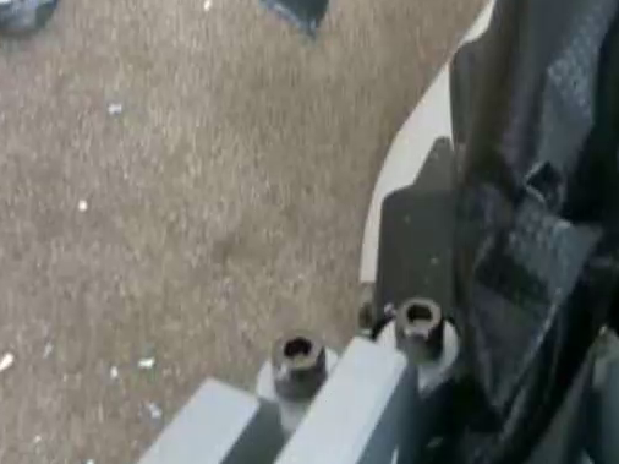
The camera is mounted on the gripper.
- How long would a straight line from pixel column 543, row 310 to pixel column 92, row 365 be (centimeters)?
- The real-world distance between pixel column 543, row 310 and pixel column 92, row 365 is approximately 27.5 cm.
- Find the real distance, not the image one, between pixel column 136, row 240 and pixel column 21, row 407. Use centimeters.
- The direct distance between pixel column 136, row 240 and pixel column 21, row 407 works out to 7.6 cm.
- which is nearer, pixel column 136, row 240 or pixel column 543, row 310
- The nearer to the camera, of pixel column 136, row 240 and pixel column 543, row 310, is pixel column 543, row 310.
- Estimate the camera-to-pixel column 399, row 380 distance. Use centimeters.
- From the lens, pixel column 399, row 380 is about 8.7 cm away.
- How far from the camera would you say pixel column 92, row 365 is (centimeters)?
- Pixel column 92, row 365 is at a depth of 31.8 cm.
